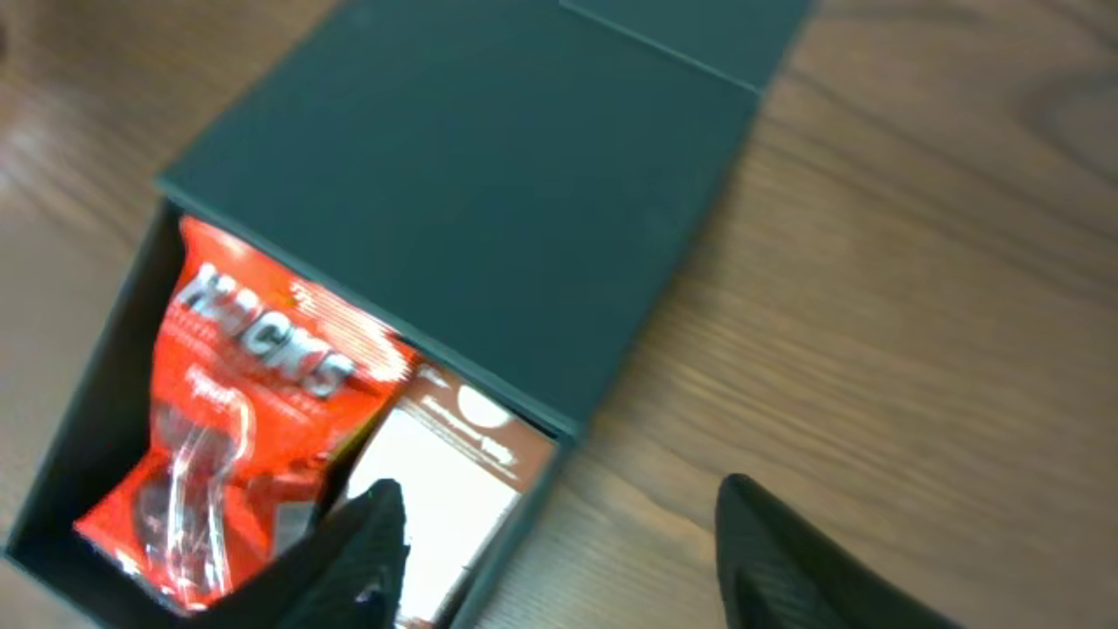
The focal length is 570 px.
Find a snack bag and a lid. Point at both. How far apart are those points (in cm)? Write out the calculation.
Snack bag: at (282, 369), depth ≈ 23.1 cm
Lid: at (472, 158), depth ≈ 24.1 cm
Offset across the image ≈ 11.7 cm
Depth offset = 24.1 - 23.1 = 1.0 cm
Total distance = √(offset across the image² + depth offset²) = √(11.7² + 1.0²) = 11.7 cm
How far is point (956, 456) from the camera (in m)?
0.255
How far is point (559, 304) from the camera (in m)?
0.218
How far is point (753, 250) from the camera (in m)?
0.269
